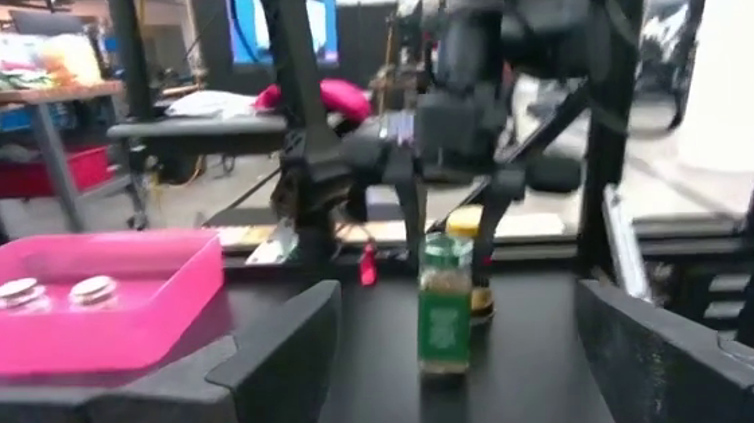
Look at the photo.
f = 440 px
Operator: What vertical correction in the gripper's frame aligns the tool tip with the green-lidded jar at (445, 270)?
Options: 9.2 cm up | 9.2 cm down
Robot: 9.2 cm down
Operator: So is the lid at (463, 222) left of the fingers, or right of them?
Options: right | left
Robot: right
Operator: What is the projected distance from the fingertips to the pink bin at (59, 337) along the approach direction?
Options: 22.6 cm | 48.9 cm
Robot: 22.6 cm
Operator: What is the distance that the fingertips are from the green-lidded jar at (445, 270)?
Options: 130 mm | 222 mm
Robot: 222 mm
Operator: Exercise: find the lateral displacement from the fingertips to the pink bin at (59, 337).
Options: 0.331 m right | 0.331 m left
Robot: 0.331 m left
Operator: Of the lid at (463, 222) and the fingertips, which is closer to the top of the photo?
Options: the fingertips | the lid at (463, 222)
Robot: the lid at (463, 222)
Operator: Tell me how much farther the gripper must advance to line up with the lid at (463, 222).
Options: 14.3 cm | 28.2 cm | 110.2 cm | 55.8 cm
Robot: 28.2 cm
